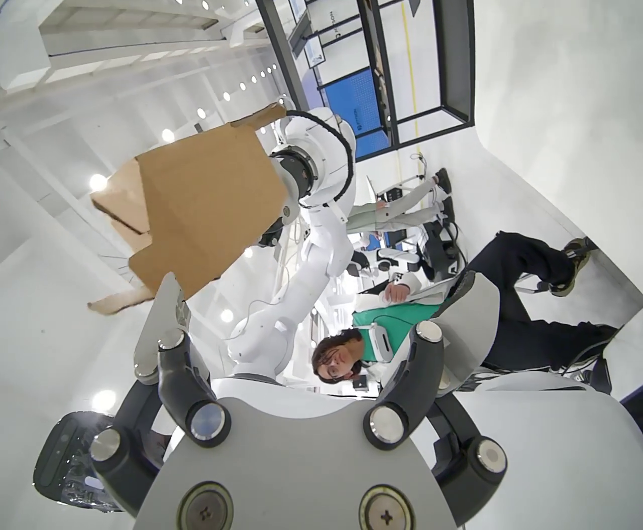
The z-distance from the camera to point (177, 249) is 148 mm.
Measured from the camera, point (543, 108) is 236 mm away.
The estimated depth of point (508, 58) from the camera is 262 mm.
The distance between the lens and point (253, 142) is 185 mm.
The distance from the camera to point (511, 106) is 290 mm.
